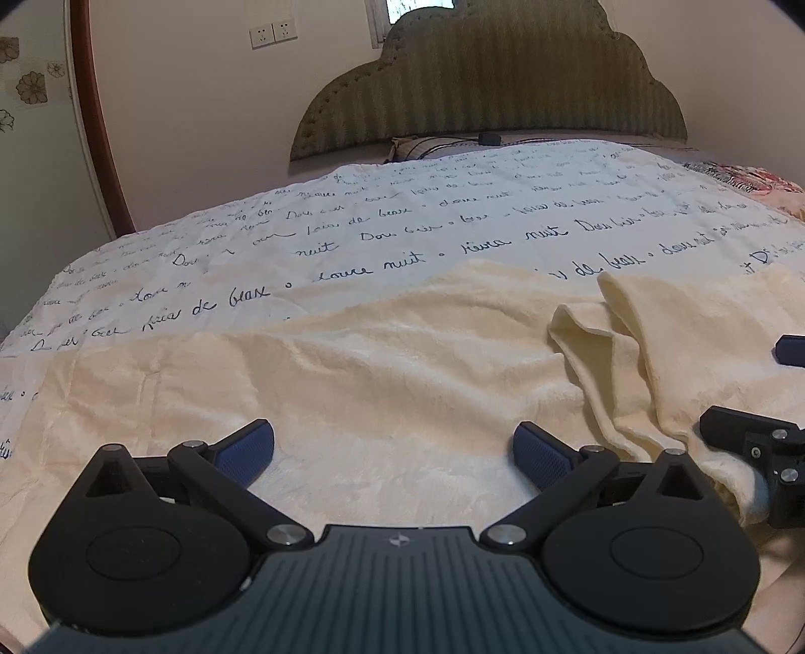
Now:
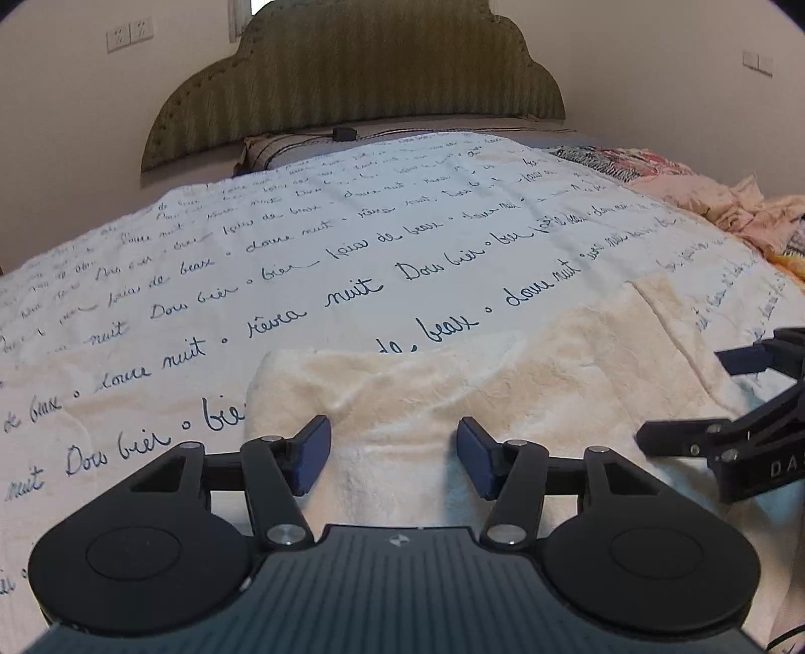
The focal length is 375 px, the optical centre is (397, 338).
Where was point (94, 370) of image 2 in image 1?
[305, 271]
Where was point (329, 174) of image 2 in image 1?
[493, 162]
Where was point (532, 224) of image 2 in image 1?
[673, 207]
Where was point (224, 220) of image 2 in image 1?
[409, 186]
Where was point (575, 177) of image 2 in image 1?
[703, 181]
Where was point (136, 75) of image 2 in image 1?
[282, 72]
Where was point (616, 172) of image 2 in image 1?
[736, 185]
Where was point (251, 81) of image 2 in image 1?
[396, 85]
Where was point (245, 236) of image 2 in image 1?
[434, 197]
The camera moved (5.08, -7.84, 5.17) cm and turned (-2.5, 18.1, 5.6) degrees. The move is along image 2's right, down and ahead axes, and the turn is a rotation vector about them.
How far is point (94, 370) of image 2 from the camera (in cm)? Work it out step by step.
Same point in image 1: (305, 271)
Lens distortion: too large to triangulate
Depth ≈ 20.6 cm
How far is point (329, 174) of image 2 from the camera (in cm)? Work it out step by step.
Same point in image 1: (493, 162)
Lens distortion: too large to triangulate
Depth ≈ 49.4 cm
